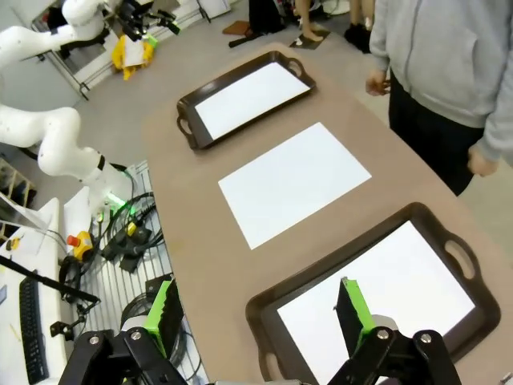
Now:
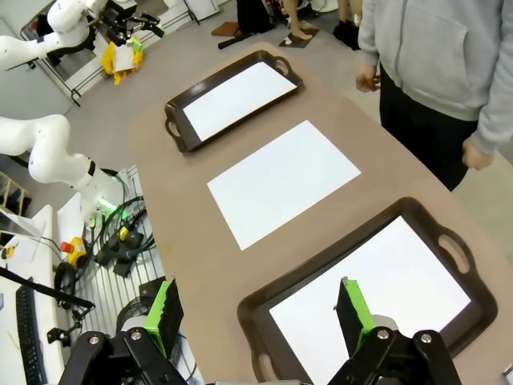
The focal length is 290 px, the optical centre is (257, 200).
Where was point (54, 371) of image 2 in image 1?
[56, 365]
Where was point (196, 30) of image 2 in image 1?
[207, 27]
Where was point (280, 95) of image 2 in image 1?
[294, 97]
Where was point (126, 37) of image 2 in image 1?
[142, 32]
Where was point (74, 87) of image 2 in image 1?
[82, 80]
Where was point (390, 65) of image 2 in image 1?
[400, 70]
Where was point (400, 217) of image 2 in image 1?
[409, 222]
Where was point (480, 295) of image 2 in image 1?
[484, 301]
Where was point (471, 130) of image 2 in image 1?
[477, 137]
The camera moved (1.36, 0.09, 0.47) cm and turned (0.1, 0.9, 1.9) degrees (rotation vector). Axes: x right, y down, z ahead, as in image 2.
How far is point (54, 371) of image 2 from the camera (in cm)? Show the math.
Match in image 1: (56, 365)
Lens distortion: too large to triangulate
Depth ≈ 65.5 cm
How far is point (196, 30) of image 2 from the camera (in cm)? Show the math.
Match in image 1: (207, 27)
Lens distortion: too large to triangulate
Depth ≈ 337.7 cm
